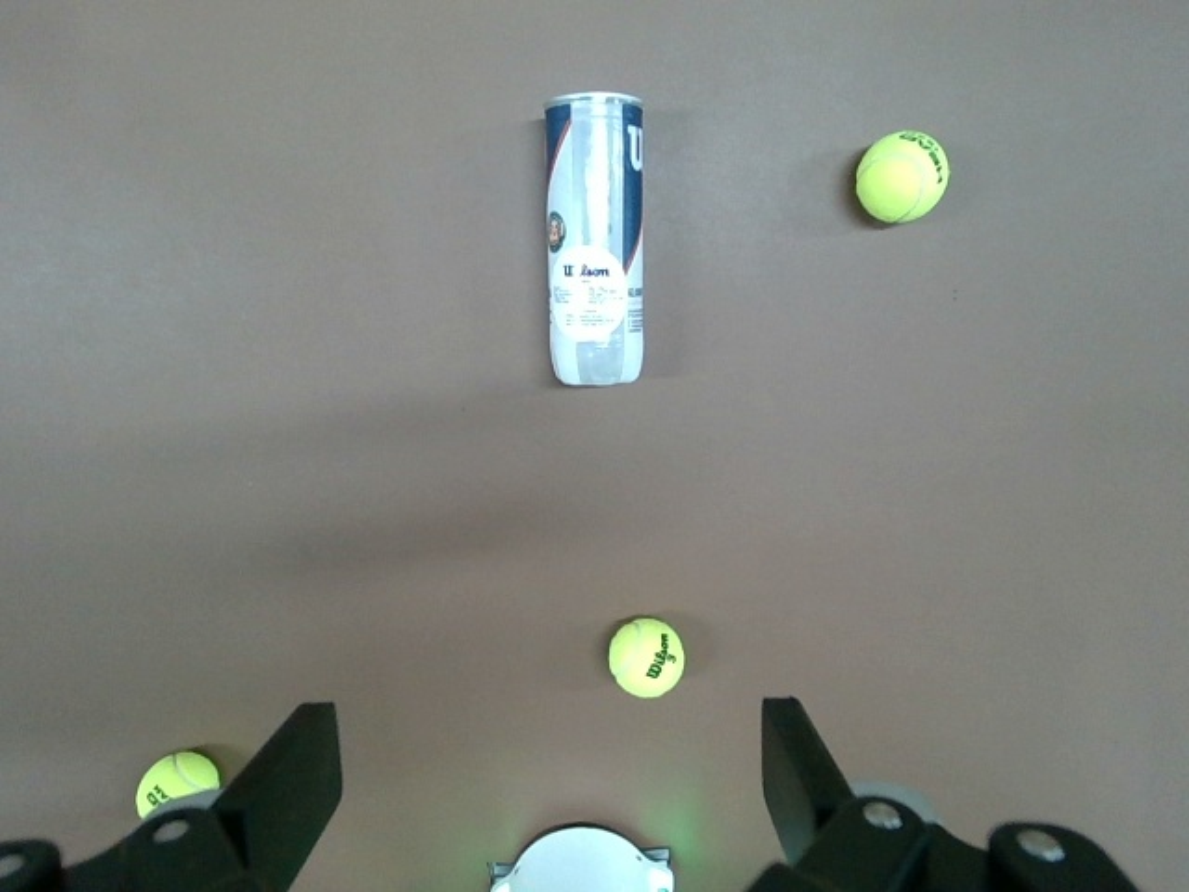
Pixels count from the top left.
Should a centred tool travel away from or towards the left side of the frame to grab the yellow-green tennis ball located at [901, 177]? away from
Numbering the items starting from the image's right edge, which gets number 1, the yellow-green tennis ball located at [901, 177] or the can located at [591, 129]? the yellow-green tennis ball
